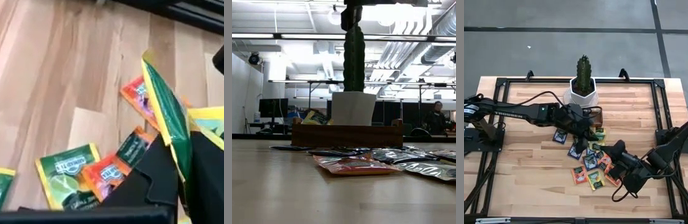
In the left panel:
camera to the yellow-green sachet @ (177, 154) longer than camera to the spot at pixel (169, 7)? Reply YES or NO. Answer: NO
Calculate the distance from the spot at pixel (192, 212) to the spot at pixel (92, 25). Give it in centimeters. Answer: 40
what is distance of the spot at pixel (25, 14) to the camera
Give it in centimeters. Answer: 44
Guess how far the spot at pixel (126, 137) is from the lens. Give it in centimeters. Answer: 39
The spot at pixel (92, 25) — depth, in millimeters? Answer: 458
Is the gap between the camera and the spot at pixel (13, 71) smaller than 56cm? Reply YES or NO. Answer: YES
